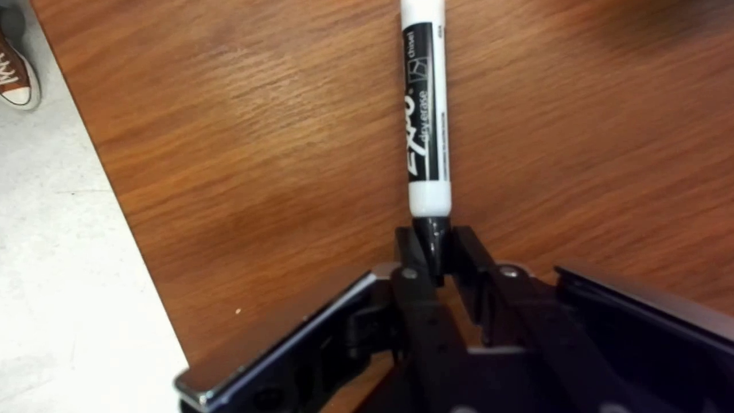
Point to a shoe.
(16,74)
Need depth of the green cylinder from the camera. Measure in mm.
I don't see a green cylinder.
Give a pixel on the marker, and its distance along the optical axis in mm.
(427,103), 162 mm
